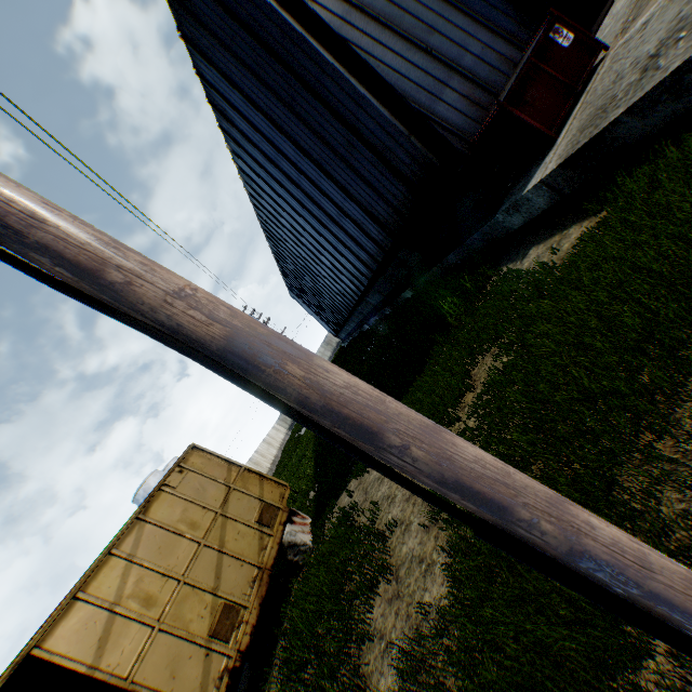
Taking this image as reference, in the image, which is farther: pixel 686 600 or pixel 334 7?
pixel 334 7

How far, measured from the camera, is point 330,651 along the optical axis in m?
4.53

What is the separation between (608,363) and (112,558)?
9.02 meters

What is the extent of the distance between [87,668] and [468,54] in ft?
44.9

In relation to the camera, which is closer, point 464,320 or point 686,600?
point 686,600

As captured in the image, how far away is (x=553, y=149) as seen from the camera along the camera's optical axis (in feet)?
19.5

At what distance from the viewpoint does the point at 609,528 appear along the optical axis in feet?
4.05

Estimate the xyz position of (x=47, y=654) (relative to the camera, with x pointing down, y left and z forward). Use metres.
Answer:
(4.88, 4.72, 5.46)

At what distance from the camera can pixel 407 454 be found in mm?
1146

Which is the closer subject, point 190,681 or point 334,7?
point 190,681

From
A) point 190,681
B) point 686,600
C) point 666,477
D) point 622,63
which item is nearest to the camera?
point 686,600

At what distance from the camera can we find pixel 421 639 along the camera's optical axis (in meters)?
3.40

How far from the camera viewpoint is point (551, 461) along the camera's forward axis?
10.0ft

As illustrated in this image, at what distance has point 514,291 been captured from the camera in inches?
229

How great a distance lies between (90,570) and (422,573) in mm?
6479

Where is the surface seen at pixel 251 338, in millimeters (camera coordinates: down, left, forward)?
(-23, 308, 1127)

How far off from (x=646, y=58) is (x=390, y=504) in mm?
7231

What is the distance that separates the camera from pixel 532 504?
3.84 ft

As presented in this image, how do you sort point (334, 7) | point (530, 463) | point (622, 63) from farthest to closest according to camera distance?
point (334, 7)
point (622, 63)
point (530, 463)

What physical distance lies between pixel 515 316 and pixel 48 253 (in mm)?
5409

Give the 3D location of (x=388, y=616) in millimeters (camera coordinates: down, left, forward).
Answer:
(3342, -527, 4270)

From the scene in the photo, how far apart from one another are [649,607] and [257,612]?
8.15 metres

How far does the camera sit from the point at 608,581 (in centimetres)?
120
